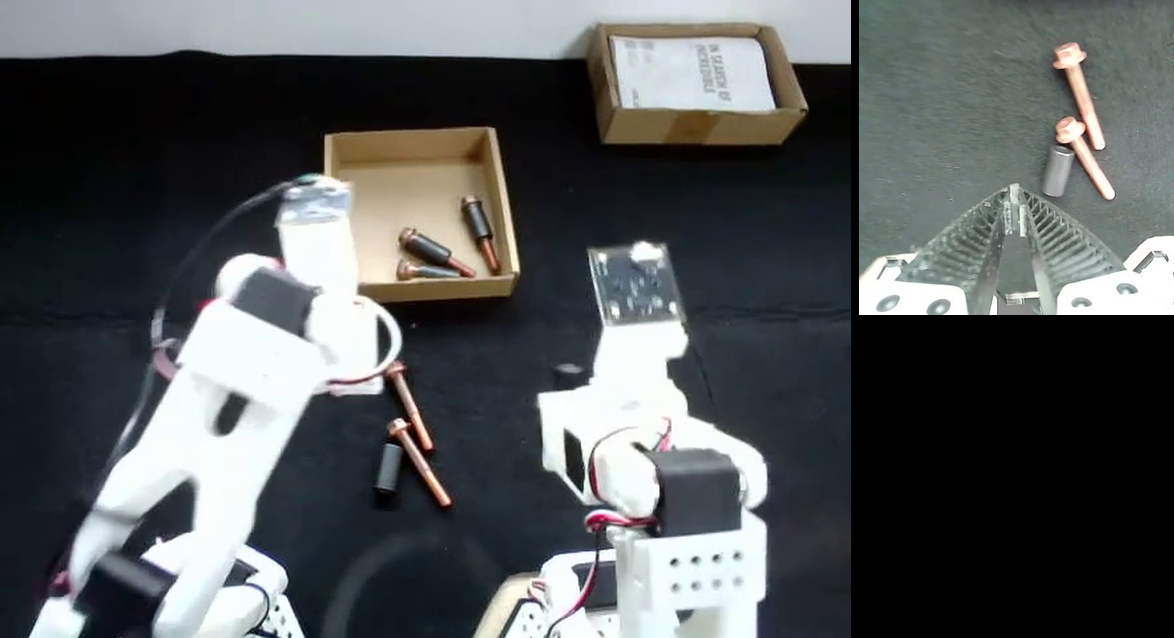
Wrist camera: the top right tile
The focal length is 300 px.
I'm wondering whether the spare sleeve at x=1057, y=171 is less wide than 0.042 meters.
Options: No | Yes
Yes
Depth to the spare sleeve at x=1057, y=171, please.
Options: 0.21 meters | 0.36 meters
0.21 meters
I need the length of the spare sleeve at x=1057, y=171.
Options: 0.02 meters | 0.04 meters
0.04 meters
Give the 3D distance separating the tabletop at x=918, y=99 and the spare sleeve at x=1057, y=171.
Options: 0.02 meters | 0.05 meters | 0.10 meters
0.10 meters
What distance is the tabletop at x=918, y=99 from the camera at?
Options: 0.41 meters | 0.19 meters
0.19 meters
